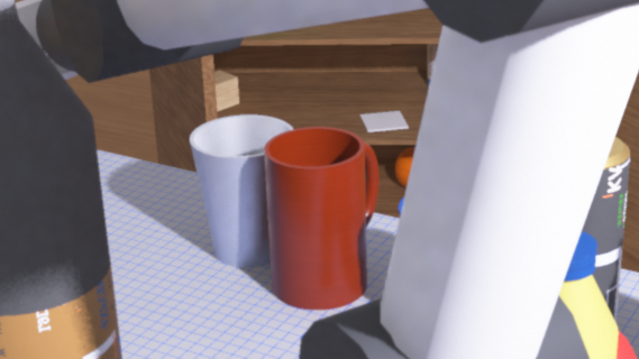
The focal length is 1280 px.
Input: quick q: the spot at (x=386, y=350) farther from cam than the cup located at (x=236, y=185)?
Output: no
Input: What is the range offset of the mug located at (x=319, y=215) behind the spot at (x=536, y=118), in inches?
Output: 17.8 inches
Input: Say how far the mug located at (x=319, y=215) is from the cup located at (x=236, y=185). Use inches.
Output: 3.2 inches
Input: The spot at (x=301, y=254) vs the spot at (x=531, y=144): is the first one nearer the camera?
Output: no
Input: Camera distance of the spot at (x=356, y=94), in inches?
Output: 78.1 inches
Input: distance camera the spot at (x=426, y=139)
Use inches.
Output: 17.6 inches
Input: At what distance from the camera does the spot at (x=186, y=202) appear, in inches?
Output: 41.4 inches
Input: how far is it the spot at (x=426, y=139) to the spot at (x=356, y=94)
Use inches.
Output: 60.7 inches
